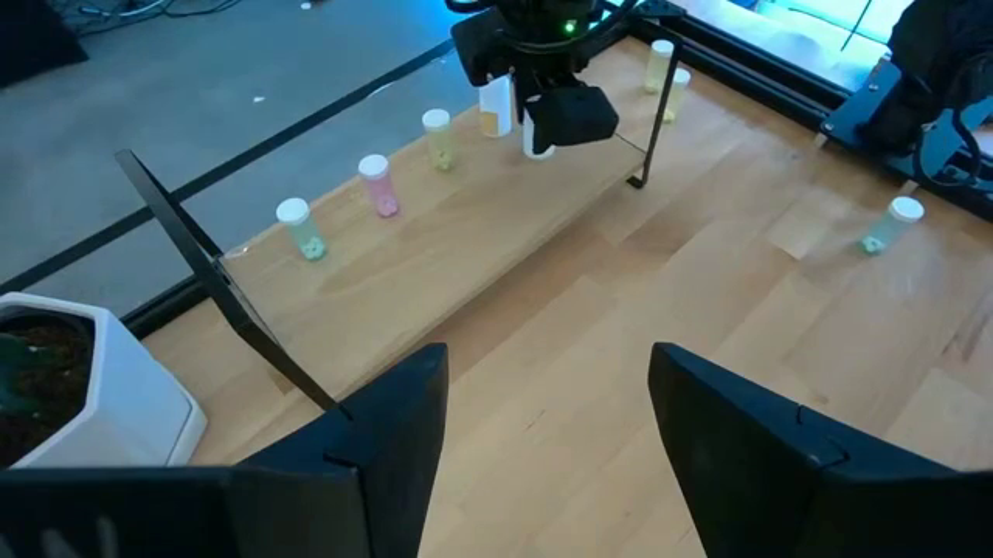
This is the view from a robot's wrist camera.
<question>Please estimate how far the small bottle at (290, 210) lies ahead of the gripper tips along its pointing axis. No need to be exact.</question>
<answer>Approximately 13 in</answer>
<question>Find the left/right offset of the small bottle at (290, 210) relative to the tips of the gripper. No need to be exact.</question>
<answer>Left: 8 in</answer>
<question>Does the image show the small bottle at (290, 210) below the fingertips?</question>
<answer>No</answer>
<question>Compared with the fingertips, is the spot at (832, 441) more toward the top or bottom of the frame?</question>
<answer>Bottom</answer>
